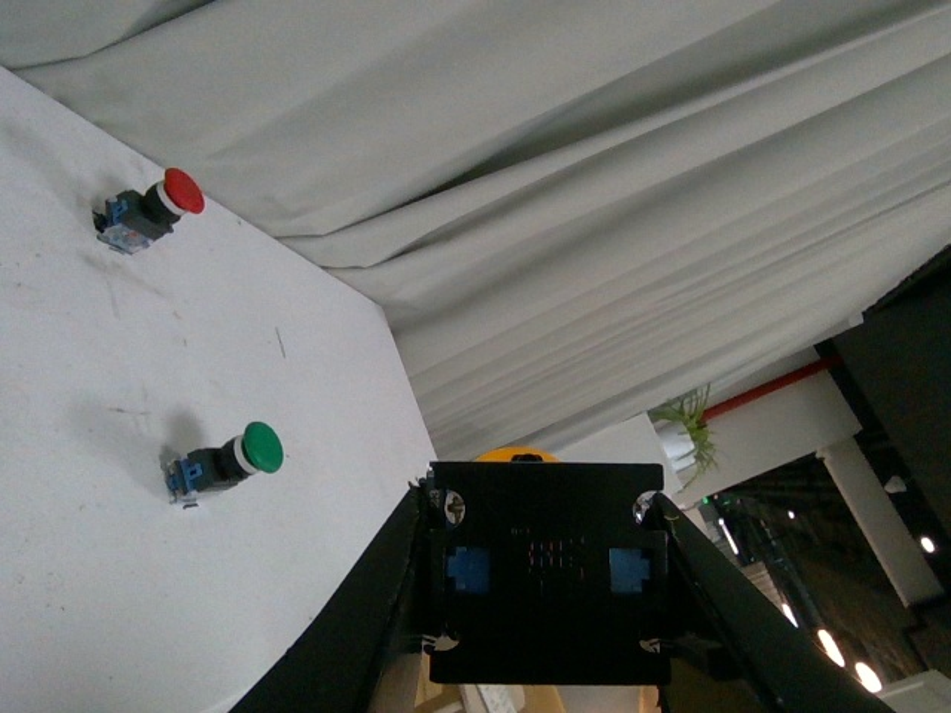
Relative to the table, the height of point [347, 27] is 23.2 centimetres.
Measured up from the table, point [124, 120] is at 2.4 centimetres.
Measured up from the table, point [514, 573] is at 28.3 centimetres.
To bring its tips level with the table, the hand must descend 28.6 centimetres.
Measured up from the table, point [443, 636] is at 27.1 centimetres.
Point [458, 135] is 26.7 centimetres above the table.
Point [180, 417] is 0.0 centimetres above the table.
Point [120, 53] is 7.8 centimetres above the table.
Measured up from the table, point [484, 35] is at 33.1 centimetres.
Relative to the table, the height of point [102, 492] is 0.0 centimetres.
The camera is 30.6 centimetres above the table.
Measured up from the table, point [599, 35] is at 43.2 centimetres.
